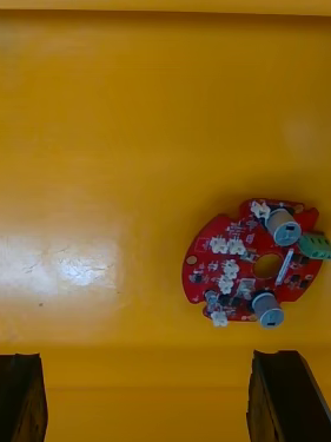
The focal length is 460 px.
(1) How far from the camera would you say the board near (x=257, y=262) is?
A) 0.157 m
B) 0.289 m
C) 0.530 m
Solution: B
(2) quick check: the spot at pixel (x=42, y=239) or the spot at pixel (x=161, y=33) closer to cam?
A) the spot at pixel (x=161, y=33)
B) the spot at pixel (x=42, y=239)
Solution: A
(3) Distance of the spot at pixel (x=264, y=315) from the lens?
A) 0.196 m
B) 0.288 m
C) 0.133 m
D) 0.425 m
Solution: B
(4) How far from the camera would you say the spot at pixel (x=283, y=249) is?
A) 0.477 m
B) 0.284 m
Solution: B
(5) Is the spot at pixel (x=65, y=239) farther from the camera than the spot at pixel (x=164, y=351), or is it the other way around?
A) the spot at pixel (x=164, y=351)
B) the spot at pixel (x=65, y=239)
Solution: A
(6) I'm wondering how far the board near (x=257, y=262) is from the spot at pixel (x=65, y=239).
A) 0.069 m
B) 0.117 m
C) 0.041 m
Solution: B
